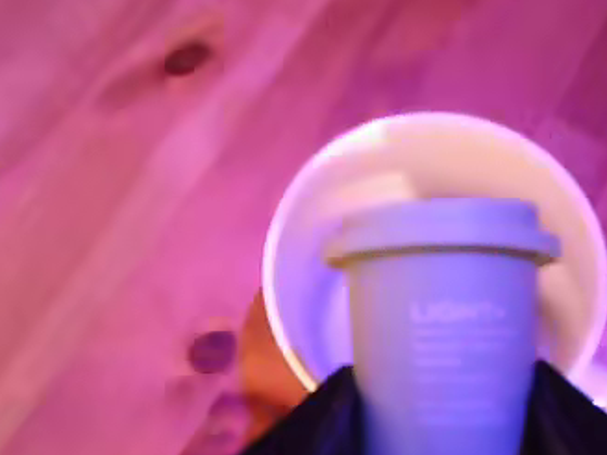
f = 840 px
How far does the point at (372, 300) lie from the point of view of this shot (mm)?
108 mm
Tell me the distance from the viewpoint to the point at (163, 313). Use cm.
28.3 cm
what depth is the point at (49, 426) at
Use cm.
27.3 cm
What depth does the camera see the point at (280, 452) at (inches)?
3.5 in
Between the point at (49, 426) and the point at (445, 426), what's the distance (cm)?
19.7 cm
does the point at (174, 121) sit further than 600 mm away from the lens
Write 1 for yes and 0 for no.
0
